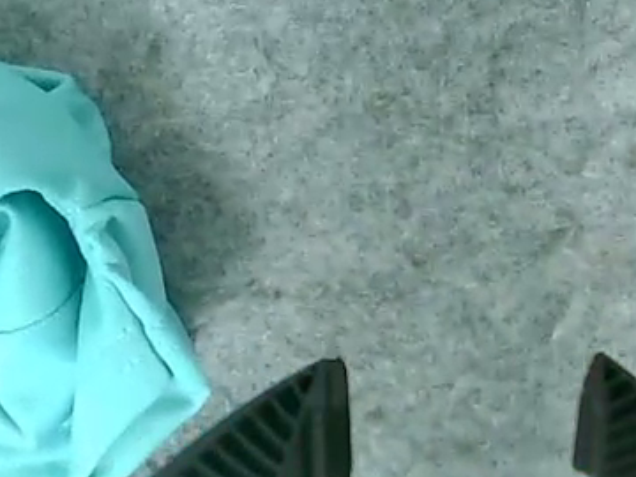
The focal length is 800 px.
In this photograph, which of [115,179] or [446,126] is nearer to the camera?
[115,179]

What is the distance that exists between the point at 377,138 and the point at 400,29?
0.029m

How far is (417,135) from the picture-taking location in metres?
0.208

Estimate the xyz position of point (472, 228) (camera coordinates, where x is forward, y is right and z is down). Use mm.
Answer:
(210, 41, -3)

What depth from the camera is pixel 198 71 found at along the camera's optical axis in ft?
0.696

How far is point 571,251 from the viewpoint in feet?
0.681

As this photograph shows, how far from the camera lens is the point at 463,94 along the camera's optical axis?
0.206 meters

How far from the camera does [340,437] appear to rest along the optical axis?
0.122 m

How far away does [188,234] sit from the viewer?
8.59 inches

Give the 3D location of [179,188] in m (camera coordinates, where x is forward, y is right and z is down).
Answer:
(0.217, -0.036, -0.013)

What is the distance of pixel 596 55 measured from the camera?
0.659 feet

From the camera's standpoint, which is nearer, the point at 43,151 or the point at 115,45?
the point at 43,151

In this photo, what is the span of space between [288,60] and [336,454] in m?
0.119

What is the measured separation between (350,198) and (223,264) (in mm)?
39

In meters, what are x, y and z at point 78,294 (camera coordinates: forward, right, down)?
(0.179, -0.051, 0.012)

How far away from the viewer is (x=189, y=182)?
0.710 feet

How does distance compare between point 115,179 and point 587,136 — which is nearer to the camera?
point 115,179

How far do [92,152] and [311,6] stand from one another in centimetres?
6.8

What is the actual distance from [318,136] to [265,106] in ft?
0.052

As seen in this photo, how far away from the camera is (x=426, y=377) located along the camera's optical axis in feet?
0.709

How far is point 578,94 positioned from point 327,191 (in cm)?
7.0
